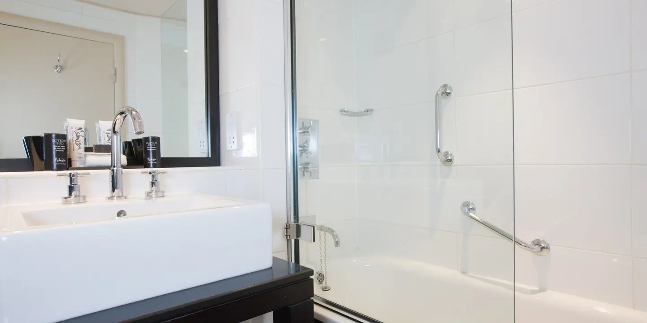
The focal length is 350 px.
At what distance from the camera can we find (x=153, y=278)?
68 cm

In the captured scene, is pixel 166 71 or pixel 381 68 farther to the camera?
pixel 381 68

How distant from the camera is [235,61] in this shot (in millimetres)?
1383

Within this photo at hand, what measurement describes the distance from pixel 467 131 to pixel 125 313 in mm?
1256

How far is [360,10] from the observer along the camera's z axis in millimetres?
1770

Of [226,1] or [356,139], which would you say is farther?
[356,139]

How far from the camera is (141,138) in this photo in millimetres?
1240

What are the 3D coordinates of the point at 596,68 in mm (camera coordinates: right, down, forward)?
(978, -335, 1247)

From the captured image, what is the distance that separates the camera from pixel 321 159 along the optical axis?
1.58m

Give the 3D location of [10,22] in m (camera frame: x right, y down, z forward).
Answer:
(-0.93, -0.41, 1.03)

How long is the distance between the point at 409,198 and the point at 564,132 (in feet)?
2.15

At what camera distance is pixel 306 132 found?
1485 mm

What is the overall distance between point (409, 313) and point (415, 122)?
0.80m

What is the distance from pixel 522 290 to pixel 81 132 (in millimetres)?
1600

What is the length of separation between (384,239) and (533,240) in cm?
62

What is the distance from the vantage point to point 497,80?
4.25 ft

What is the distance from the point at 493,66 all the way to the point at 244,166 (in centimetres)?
101

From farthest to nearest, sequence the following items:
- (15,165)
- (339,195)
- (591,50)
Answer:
(339,195)
(591,50)
(15,165)

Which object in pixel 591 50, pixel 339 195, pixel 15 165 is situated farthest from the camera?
pixel 339 195

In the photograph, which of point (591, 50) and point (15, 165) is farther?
point (591, 50)

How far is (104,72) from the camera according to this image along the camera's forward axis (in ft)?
3.98

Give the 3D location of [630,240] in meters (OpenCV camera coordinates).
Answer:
(1.06, 0.27, 1.20)

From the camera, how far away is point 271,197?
133 cm
